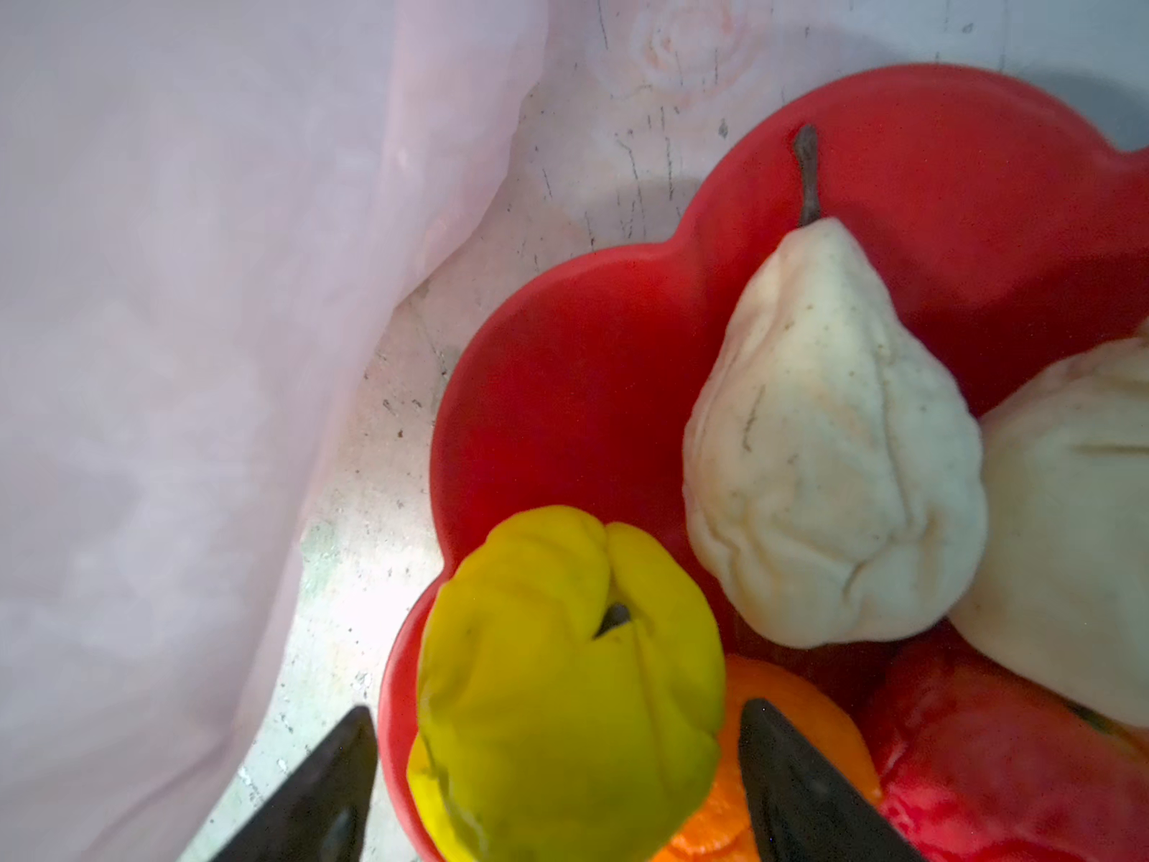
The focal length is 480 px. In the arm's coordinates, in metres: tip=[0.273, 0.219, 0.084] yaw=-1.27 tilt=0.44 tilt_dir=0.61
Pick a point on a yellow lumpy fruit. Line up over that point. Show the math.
Yellow lumpy fruit: pixel (559, 687)
Where the gripper would land: (546, 718)
Offset right in the picture ≈ 0.004 m
Offset up in the picture ≈ 0.012 m
Picture right, in the arm's axes = (cos(yaw), sin(yaw)) = (cos(-1.27), sin(-1.27)) = (0.296, -0.955)
Picture up, in the arm's axes = (-sin(yaw), cos(yaw)) = (0.955, 0.296)
Move = offset right × picture right + offset up × picture up = 0.004 × (0.296, -0.955) + 0.012 × (0.955, 0.296) = (0.013, 0.000) m
Target = tip + move = (0.273, 0.219) + (0.013, 0.000) = (0.286, 0.219) m
Distance to move = √(0.013² + 0.000²) = 0.013 m
Lined up to begin with (within 0.02 m)? 0.013 < 0.02, so yes
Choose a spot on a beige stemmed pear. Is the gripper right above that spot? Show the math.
Beige stemmed pear: pixel (830, 462)
Where the gripper would land: (546, 718)
Offset right in the picture ≈ 0.054 m
Offset up in the picture ≈ 0.048 m
Picture right, in the arm's axes = (cos(yaw), sin(yaw)) = (cos(-1.27), sin(-1.27)) = (0.296, -0.955)
Picture up, in the arm's axes = (-sin(yaw), cos(yaw)) = (0.955, 0.296)
Move = offset right × picture right + offset up × picture up = 0.054 × (0.296, -0.955) + 0.048 × (0.955, 0.296) = (0.062, -0.037) m
Target = tip + move = (0.273, 0.219) + (0.062, -0.037) = (0.335, 0.182) m
Distance to move = √(0.062² + (-0.037)²) = 0.072 m
Lined up (within 0.02 m)? 0.072 ≥ 0.02, so no
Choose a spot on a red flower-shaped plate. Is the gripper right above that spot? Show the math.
Red flower-shaped plate: pixel (559, 389)
Where the gripper would land: (546, 718)
Offset right in the picture ≈ -0.003 m
Offset up in the picture ≈ 0.063 m
Picture right, in the arm's axes = (cos(yaw), sin(yaw)) = (cos(-1.27), sin(-1.27)) = (0.296, -0.955)
Picture up, in the arm's axes = (-sin(yaw), cos(yaw)) = (0.955, 0.296)
Move = offset right × picture right + offset up × picture up = -0.003 × (0.296, -0.955) + 0.063 × (0.955, 0.296) = (0.059, 0.022) m
Target = tip + move = (0.273, 0.219) + (0.059, 0.022) = (0.332, 0.241) m
Distance to move = √(0.059² + 0.022²) = 0.063 m
Lined up (within 0.02 m)? 0.063 ≥ 0.02, so no
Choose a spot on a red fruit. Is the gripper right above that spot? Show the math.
Red fruit: pixel (1015, 760)
Where the gripper would land: (546, 718)
Offset right in the picture ≈ 0.092 m
Offset up in the picture ≈ -0.007 m
Picture right, in the arm's axes = (cos(yaw), sin(yaw)) = (cos(-1.27), sin(-1.27)) = (0.296, -0.955)
Picture up, in the arm's axes = (-sin(yaw), cos(yaw)) = (0.955, 0.296)
Move = offset right × picture right + offset up × picture up = 0.092 × (0.296, -0.955) + (-0.007) × (0.955, 0.296) = (0.021, -0.090) m
Target = tip + move = (0.273, 0.219) + (0.021, -0.090) = (0.294, 0.129) m
Distance to move = √(0.021² + (-0.090)²) = 0.092 m
Lined up (within 0.02 m)? 0.092 ≥ 0.02, so no
